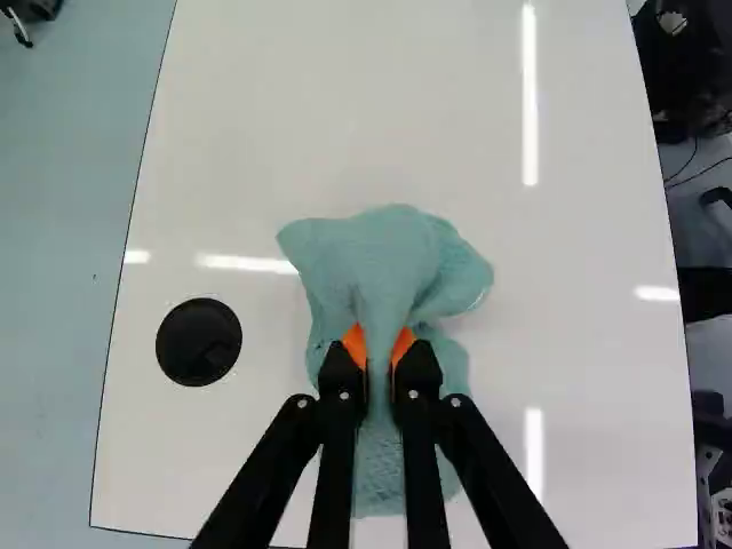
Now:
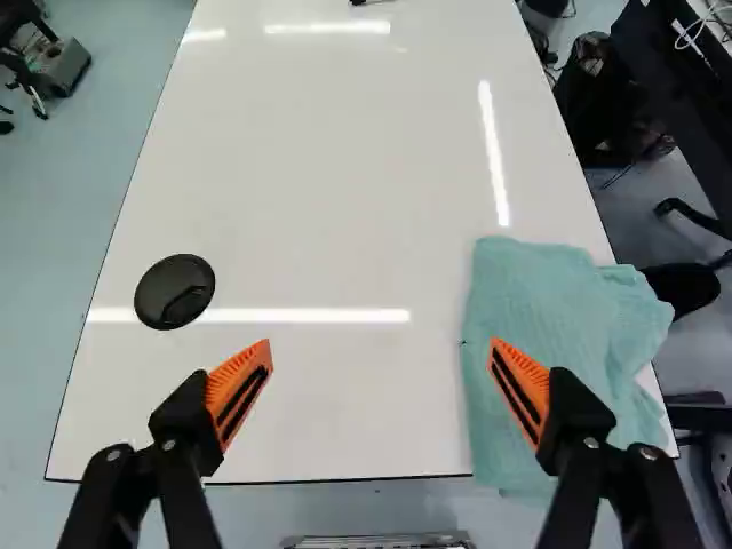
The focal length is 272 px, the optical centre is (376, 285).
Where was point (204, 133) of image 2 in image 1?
[216, 133]
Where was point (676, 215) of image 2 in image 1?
[722, 206]
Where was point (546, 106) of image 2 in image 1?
[639, 125]
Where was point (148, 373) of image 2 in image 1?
[179, 431]
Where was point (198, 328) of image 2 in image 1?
[227, 387]
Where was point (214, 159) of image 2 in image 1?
[231, 173]
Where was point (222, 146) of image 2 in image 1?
[239, 156]
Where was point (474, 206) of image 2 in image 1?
[536, 261]
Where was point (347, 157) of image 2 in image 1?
[390, 182]
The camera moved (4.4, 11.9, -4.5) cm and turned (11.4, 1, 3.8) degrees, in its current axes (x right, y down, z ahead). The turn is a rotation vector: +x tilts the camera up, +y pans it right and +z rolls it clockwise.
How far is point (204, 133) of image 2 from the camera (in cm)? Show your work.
Same point in image 1: (216, 133)
Lens distortion: small
With the camera's turn undone = (216, 133) rotated by (-11.4, -1, -3.8) degrees = (215, 206)
Shift in y = 206 - 133 = 73 px
Pixels from centre = 206 - 285 = -79 px
Depth = (focal length * move down - pixels from centre * move ahead) / shift = (272 * 11.9 - (-79) * (-4.5)) / 73 = (3236.8 - 355.5) / 73 = 2881.3 / 73 = 39.5 cm
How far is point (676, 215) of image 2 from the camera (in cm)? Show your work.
Same point in image 1: (722, 206)
Lens distortion: too large to triangulate
Depth by eye ≈ 123.7 cm
